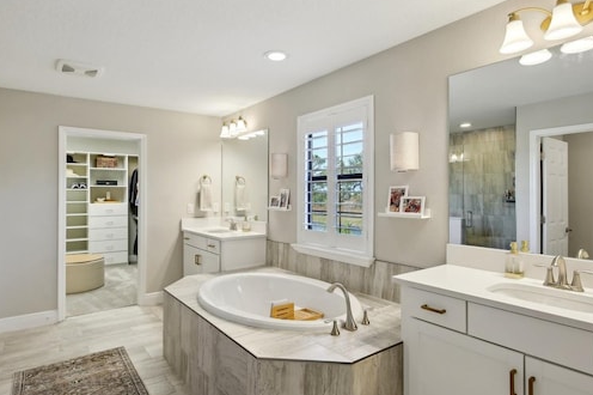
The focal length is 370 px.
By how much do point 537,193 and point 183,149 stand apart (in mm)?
3883

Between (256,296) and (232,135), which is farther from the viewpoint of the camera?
(232,135)

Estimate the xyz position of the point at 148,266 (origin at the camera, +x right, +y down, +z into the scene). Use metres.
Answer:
(-1.77, 0.82, 4.47)

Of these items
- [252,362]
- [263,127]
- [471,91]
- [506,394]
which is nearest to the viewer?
[506,394]

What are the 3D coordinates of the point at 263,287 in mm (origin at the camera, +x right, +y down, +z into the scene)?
(-292, 791, 3303)

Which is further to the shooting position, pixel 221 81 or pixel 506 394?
pixel 221 81

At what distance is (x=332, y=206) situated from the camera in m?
3.22

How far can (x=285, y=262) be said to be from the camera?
3808 mm

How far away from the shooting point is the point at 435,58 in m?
2.39

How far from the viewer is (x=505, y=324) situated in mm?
1563

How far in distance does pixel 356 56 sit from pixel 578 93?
1.49 meters

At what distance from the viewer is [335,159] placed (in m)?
3.21

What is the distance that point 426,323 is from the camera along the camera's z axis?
187 cm

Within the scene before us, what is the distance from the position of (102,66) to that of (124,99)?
1.13 m

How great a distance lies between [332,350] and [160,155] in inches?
136

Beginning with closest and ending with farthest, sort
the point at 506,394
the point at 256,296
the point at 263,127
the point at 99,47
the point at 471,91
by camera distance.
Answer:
the point at 506,394 < the point at 471,91 < the point at 99,47 < the point at 256,296 < the point at 263,127

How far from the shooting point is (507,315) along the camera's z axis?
1.55 m

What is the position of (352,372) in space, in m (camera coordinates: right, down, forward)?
(0.26, 0.81, 1.75)

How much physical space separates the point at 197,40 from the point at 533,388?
8.63 feet

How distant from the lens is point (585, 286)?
1781 millimetres

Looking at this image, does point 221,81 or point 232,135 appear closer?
point 221,81

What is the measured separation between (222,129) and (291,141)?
57.1 inches

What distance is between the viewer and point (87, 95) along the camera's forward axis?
3.93 metres
